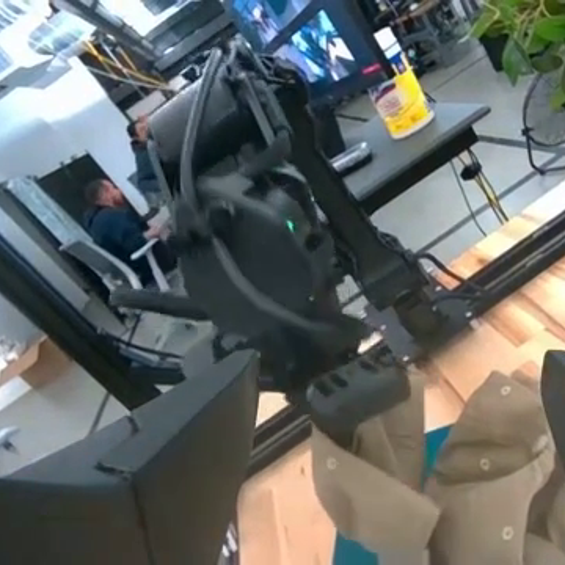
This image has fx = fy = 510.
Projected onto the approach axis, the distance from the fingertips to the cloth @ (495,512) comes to 17.4 cm.
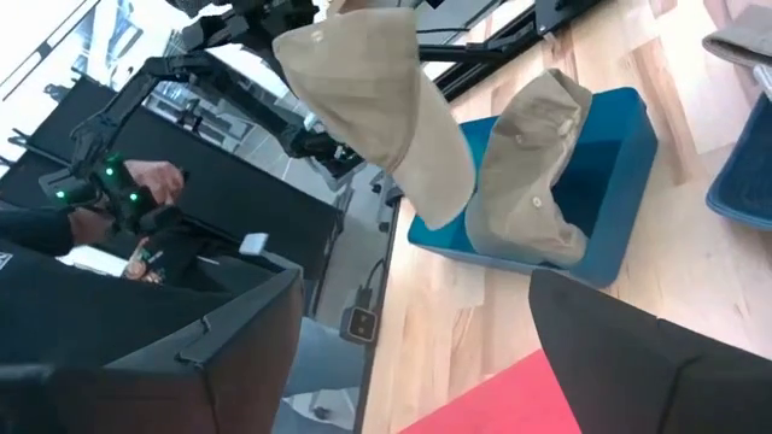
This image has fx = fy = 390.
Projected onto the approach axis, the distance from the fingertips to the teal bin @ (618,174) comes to 23.5 cm.
